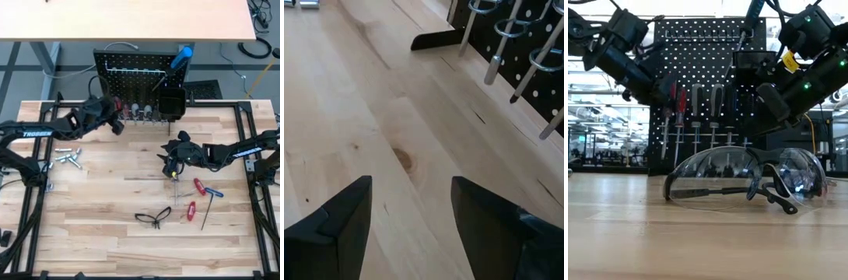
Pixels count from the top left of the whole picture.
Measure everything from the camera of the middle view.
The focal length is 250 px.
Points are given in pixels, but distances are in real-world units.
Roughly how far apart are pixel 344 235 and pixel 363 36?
1.032 ft

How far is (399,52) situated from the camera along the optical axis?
0.314 m

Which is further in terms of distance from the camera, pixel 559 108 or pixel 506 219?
pixel 559 108

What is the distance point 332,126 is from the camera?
225mm

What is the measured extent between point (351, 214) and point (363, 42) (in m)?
0.295

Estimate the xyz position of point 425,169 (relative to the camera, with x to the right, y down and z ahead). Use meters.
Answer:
(0.000, 0.025, 0.216)

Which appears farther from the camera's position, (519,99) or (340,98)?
(519,99)

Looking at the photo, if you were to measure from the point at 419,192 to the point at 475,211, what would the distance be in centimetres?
11.8

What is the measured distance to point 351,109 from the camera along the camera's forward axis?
0.794ft

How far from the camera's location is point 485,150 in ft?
0.793

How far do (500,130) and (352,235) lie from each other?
0.217m

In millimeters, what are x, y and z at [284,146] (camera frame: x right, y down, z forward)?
(-120, 6, 201)

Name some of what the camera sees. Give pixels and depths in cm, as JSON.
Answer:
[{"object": "board", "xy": [334, 117], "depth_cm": 23.2}]

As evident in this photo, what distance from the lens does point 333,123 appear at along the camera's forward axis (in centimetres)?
22.7

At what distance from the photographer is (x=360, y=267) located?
0.080 metres

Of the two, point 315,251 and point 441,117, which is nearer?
point 315,251

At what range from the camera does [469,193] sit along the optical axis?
0.091 m

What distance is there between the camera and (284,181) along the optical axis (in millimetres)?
183
